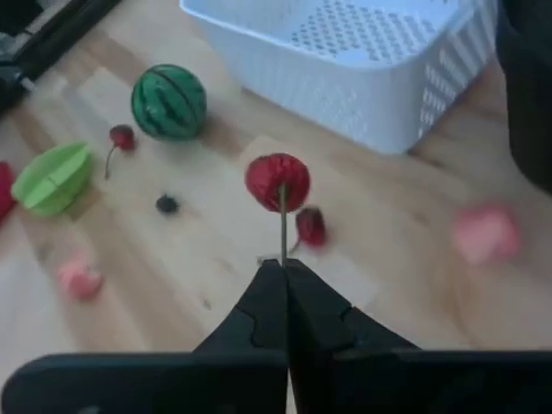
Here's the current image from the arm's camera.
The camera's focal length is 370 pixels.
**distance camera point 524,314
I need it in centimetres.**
~18.6 centimetres

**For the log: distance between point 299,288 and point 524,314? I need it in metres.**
~0.155 metres

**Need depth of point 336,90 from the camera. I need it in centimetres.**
~22.2 centimetres

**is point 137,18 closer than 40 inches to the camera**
yep

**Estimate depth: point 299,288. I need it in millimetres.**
~85 millimetres

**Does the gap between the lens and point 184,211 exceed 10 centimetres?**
yep

